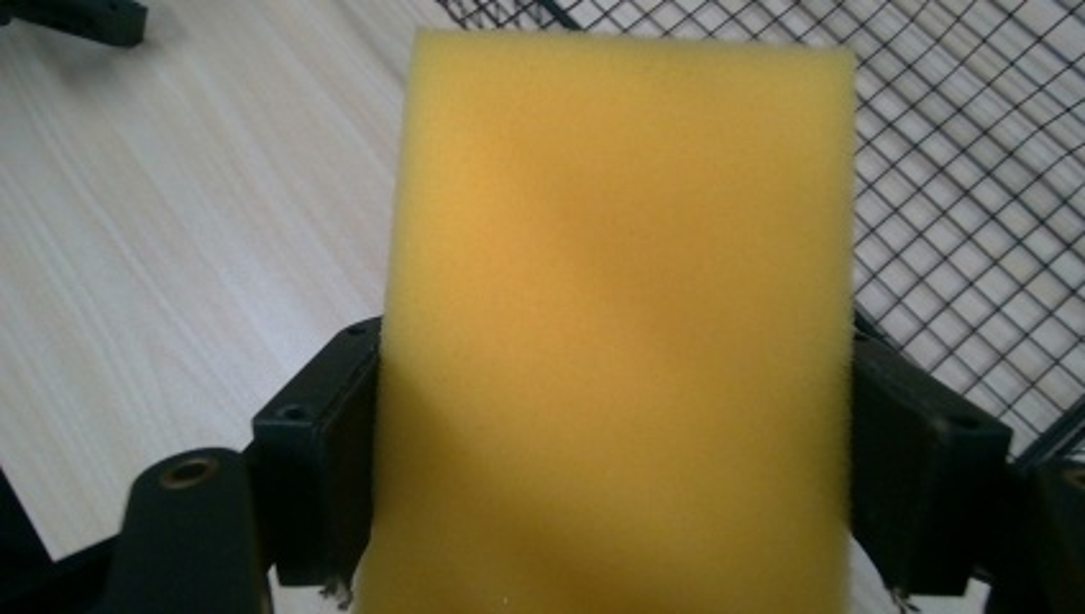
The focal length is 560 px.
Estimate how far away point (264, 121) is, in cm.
24.2
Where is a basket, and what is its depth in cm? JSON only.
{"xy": [971, 231], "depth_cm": 21.1}
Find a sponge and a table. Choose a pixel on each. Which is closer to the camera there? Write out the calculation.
Sponge: at (620, 318), depth: about 7.1 cm
Table: at (167, 241), depth: about 23.4 cm
Compare the depths: 7.1 < 23.4
Closer: sponge
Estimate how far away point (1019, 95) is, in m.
0.221
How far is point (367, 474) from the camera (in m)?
0.072
